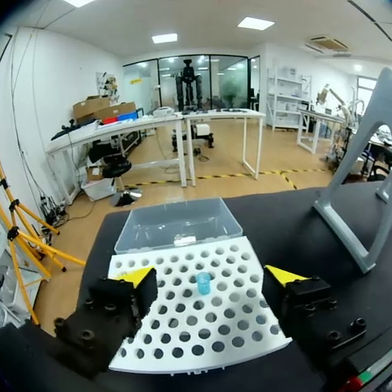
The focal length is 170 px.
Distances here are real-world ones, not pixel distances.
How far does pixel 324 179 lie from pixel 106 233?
2384 mm

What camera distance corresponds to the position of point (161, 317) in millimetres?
96

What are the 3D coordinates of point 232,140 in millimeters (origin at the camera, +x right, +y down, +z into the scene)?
(679, -1058, 3149)

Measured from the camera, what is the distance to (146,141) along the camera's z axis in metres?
3.569

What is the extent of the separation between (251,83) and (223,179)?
15.333 feet

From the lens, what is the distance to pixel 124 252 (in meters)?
0.147

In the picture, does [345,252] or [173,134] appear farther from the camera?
[173,134]

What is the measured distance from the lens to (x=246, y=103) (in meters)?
5.090

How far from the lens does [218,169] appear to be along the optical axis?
215.7 centimetres

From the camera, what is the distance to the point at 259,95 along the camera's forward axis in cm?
402.8

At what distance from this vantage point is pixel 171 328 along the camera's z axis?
0.090 m

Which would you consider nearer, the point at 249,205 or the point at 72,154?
the point at 249,205

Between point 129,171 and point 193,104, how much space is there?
1.511m

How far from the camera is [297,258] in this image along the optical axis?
0.192 metres

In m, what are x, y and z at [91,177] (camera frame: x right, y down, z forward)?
(-1.148, -0.220, 1.640)

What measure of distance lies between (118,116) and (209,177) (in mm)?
1225

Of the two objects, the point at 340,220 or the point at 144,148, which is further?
the point at 144,148
